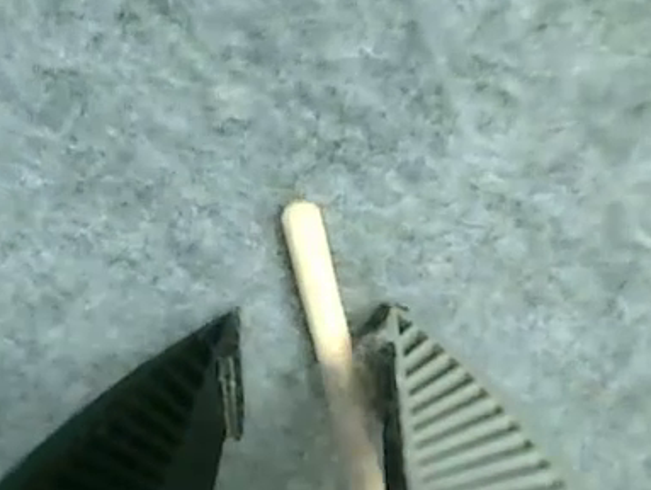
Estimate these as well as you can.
Relative to the camera, point (58,381) sits at a depth of 0.125 m.
In this image, the depth of the stick seen at (311,266) is roughly 0.113 m.
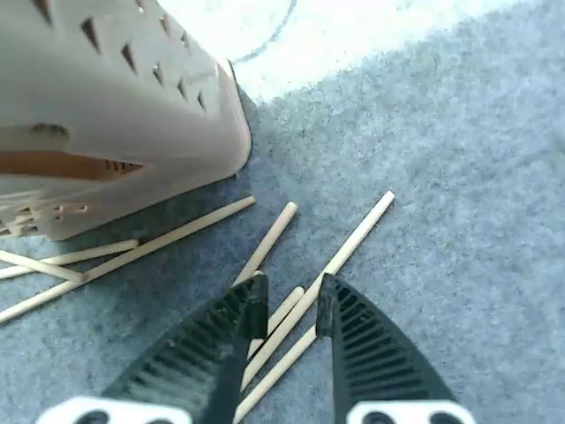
Relative to the camera, the basket seen at (116,97) sits at a depth of 0.111 m.
In this image, the depth of point (297,390) is roughly 0.203 m.
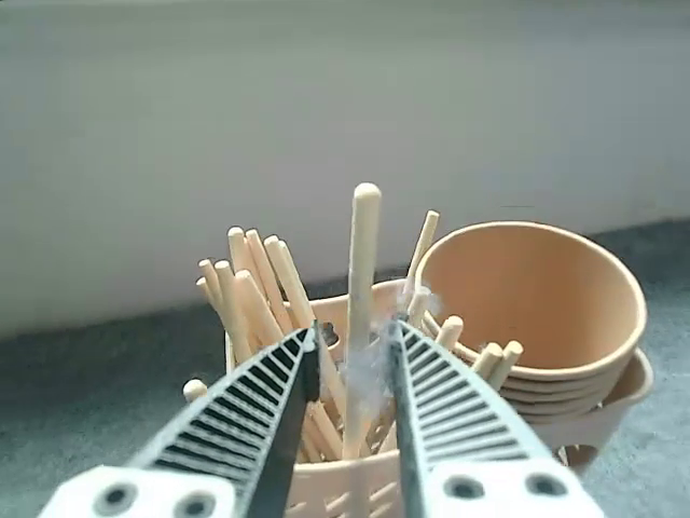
Relative to the camera, point (43,406) sits at a depth of 0.352 m.
In this image, the depth of point (114,371) is roughly 0.374 m.
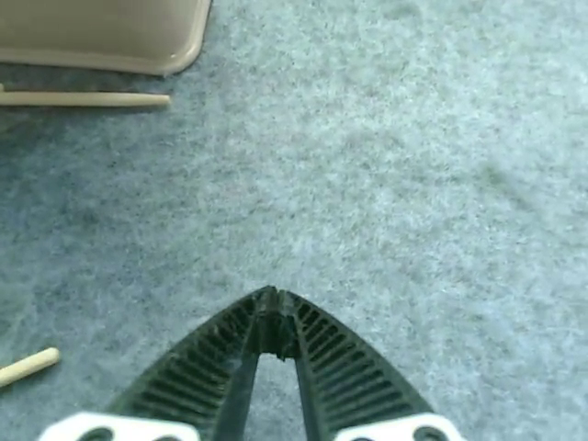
Relative to the camera, point (311,28) sits at a depth of 0.205 m.
In this image, the depth of the basket seen at (111,31) is roughly 0.171 m.
